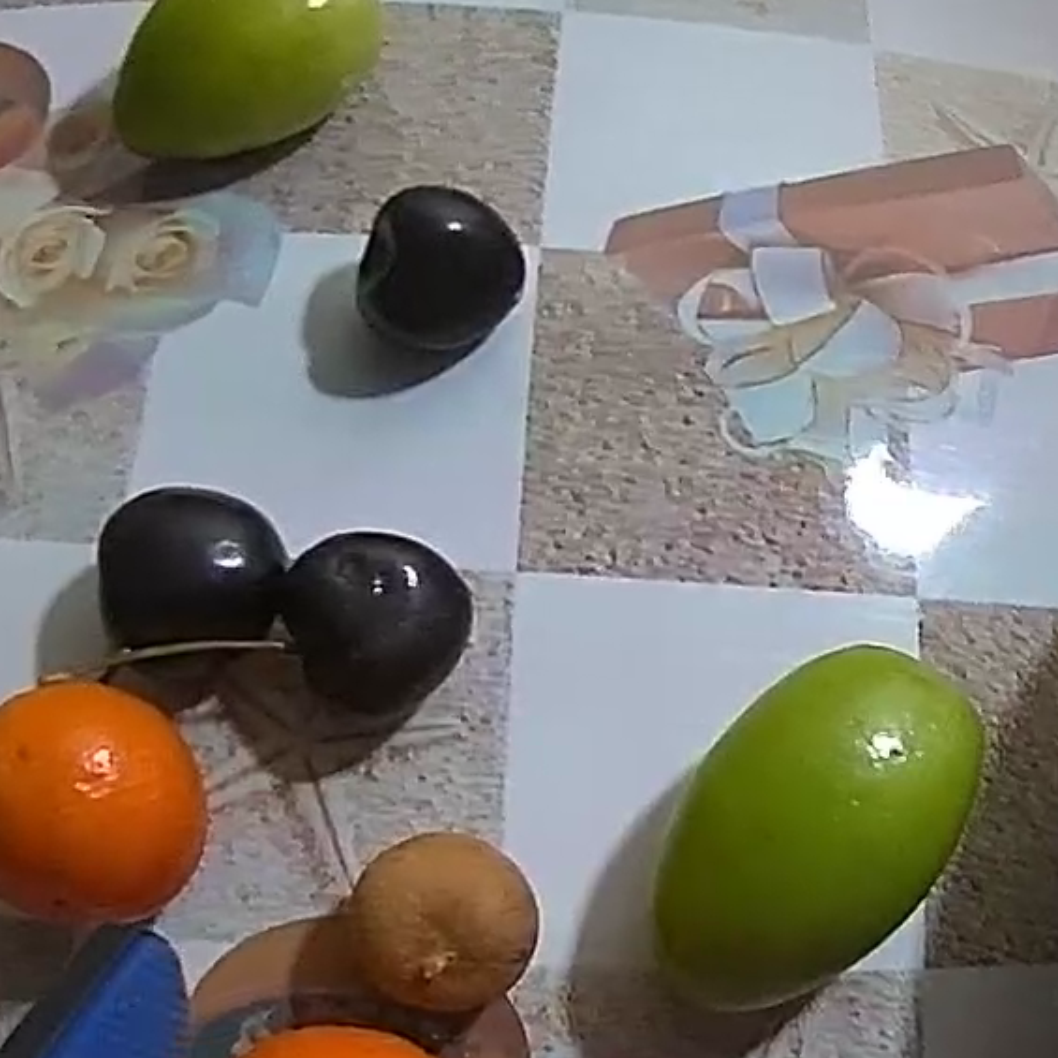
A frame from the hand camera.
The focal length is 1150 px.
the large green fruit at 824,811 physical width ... 3.5 cm
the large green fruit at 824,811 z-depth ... 14.5 cm
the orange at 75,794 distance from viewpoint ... 13.2 cm
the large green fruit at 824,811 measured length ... 5.6 cm
